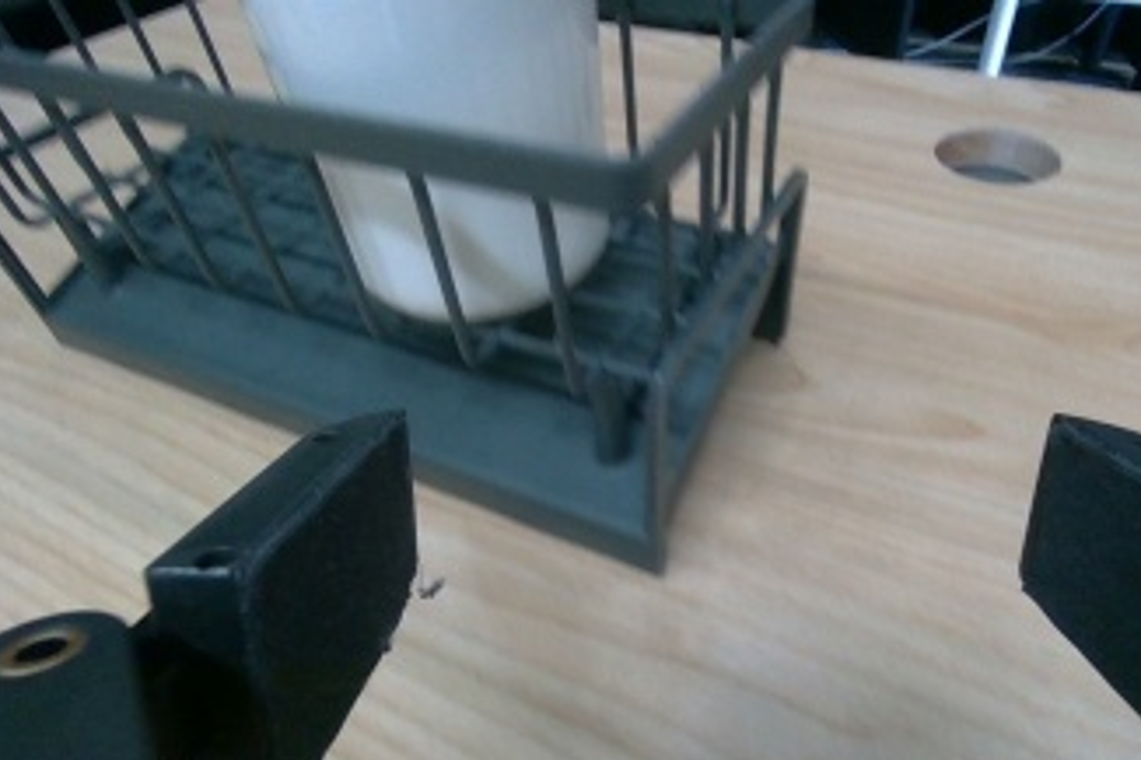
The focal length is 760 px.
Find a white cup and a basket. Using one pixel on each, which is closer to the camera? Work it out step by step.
White cup: at (456, 64), depth ≈ 13.4 cm
Basket: at (302, 341), depth ≈ 22.2 cm
Depths: 13.4 < 22.2
Closer to the camera: white cup
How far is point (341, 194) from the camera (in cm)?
16.4
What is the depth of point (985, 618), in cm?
17.1
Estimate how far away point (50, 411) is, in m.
0.236
